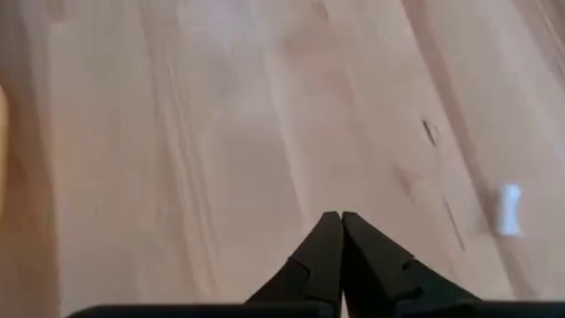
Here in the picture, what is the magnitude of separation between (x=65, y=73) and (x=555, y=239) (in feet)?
0.959

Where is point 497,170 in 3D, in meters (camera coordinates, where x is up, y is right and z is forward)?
(-0.006, 0.109, 0.174)

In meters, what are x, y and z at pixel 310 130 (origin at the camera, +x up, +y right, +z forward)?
(0.016, 0.016, 0.198)

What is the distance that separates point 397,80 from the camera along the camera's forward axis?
198 mm

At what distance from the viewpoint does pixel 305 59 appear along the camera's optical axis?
211mm

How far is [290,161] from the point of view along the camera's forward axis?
0.642ft

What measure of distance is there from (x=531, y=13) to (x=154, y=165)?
9.04 inches

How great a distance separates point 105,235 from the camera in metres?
0.202

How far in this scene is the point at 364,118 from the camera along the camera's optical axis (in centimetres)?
19.5

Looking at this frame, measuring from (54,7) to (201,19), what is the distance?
10.7cm

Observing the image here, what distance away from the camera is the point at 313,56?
21.1cm

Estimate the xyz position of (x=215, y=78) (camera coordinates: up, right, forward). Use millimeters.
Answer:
(47, -39, 218)

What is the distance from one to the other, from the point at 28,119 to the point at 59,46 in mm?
52

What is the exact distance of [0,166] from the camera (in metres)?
0.202

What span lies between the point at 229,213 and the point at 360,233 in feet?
0.387

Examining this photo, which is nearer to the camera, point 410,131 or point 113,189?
point 410,131

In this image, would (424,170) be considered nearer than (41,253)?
Yes

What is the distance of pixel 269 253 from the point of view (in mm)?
184

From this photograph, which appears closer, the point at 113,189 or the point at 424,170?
the point at 424,170

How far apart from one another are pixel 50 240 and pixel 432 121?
218mm

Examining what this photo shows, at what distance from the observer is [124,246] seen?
198 mm
